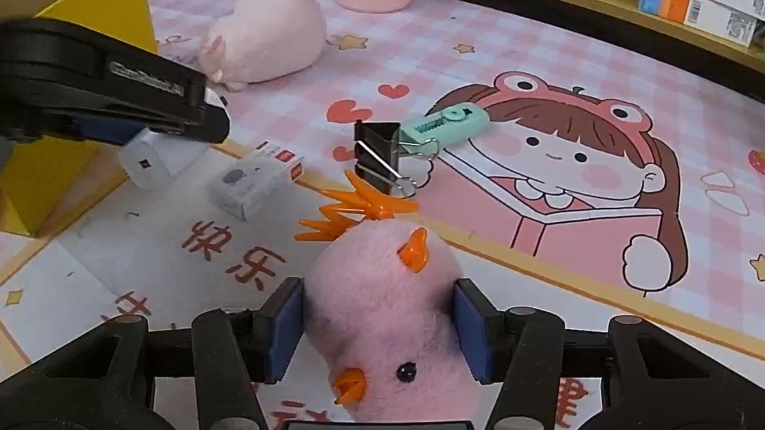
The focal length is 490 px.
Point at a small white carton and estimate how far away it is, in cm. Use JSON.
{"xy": [257, 181], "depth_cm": 27.8}
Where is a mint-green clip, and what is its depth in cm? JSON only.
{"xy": [445, 123], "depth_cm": 33.1}
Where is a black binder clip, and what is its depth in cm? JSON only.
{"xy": [380, 158], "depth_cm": 27.9}
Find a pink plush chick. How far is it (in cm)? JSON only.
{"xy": [393, 314], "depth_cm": 12.0}
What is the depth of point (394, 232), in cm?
13.4
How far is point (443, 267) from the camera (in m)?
0.130
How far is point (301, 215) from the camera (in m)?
0.277
